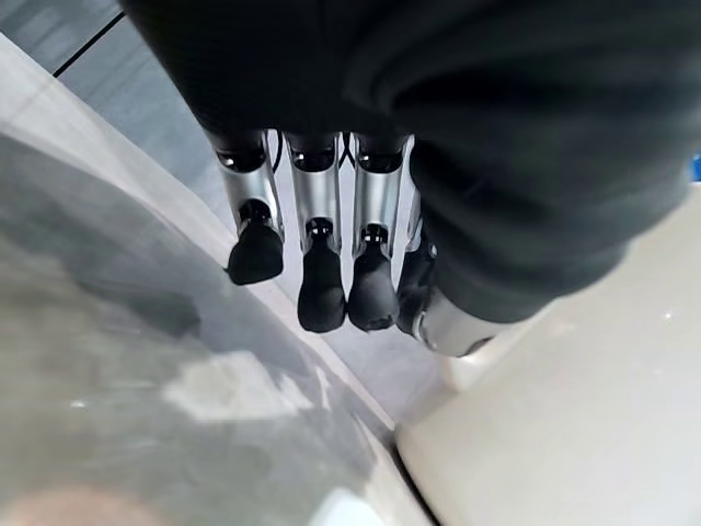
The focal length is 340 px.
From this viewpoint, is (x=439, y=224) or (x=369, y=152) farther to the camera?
(x=369, y=152)

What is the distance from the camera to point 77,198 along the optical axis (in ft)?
0.228

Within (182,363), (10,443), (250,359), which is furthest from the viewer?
(250,359)

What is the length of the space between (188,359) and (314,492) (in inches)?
1.43

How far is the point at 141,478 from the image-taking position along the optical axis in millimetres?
39

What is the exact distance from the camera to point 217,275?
11.7 cm

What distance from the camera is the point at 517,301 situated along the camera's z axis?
75 millimetres

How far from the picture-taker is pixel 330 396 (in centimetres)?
12.6

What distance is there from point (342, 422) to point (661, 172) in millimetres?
105

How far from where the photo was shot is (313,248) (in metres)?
0.135

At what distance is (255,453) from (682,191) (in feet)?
0.263

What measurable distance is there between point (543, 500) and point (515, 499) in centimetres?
1.2

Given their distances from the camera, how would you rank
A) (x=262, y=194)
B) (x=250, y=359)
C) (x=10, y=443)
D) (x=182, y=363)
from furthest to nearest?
1. (x=262, y=194)
2. (x=250, y=359)
3. (x=182, y=363)
4. (x=10, y=443)

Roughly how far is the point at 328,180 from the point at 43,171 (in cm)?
7.9

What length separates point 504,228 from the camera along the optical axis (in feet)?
0.198

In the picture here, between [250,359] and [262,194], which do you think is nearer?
[250,359]

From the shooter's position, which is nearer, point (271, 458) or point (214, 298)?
point (271, 458)

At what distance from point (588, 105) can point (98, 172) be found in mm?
109

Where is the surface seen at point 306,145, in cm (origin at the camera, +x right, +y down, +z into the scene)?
(-1.7, -4.5, 11.1)

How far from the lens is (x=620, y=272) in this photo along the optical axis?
0.546ft

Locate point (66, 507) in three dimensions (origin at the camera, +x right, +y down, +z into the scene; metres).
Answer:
(-0.026, 0.020, 0.030)

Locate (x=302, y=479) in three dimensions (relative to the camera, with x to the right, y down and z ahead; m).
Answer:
(-0.011, 0.040, 0.069)

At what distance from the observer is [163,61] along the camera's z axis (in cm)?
6.1
